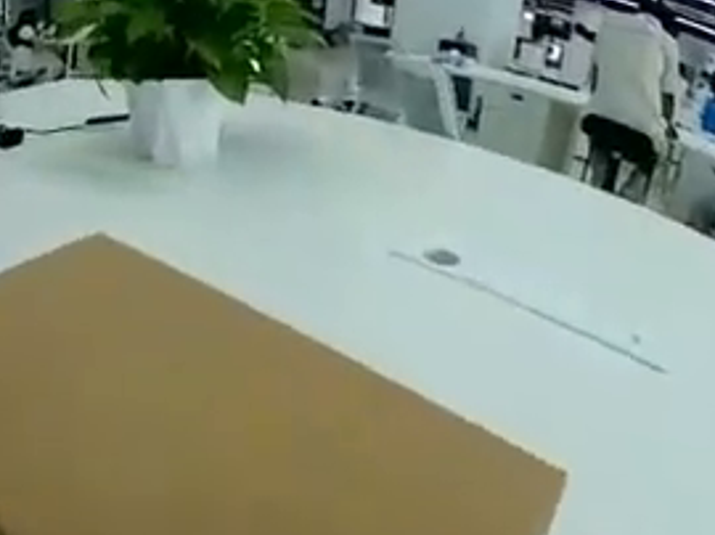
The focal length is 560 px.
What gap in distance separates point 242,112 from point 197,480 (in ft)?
3.528

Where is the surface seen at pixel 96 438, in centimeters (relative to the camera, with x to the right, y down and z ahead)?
(-9.1, 5.7, 17.3)

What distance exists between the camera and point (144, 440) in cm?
17.6

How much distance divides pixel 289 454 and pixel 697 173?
308.0cm

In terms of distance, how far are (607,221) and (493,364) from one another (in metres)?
0.527

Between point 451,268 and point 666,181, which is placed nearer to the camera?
point 451,268

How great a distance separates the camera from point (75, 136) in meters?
0.910

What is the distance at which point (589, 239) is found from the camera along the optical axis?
28.38 inches

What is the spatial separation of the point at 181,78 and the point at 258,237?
1.023 feet

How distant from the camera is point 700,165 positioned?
2554 mm

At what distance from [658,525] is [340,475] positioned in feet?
0.785

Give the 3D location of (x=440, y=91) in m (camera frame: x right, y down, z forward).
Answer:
(0.178, -0.372, 1.127)

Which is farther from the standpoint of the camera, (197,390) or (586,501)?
(586,501)

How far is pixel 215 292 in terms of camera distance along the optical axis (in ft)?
0.888

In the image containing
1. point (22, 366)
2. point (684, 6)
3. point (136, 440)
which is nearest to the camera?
point (136, 440)

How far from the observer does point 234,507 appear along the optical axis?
0.156m

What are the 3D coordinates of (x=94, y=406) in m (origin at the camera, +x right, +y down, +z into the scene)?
(-0.098, 0.049, 0.187)

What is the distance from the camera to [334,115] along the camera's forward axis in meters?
1.213

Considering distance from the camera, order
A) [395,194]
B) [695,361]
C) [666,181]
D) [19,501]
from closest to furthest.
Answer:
[19,501]
[695,361]
[395,194]
[666,181]

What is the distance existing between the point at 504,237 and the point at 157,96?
1.633 feet

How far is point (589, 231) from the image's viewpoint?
29.61 inches

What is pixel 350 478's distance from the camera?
17.4cm
